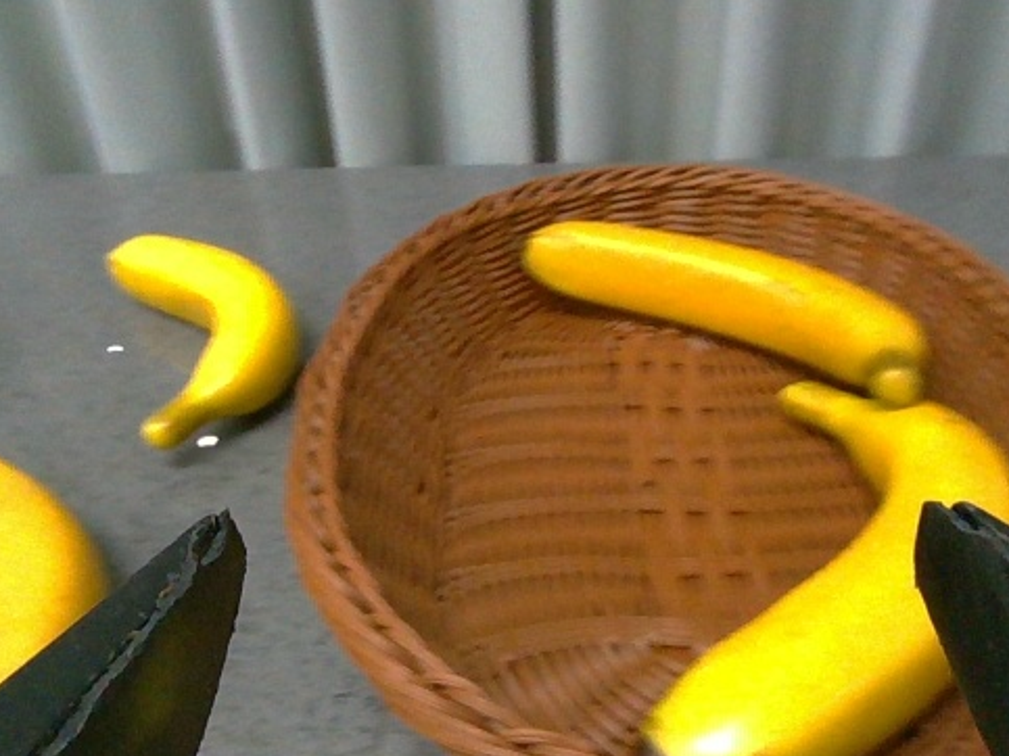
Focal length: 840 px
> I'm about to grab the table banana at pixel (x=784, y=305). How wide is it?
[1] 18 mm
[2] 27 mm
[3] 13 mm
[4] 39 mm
4
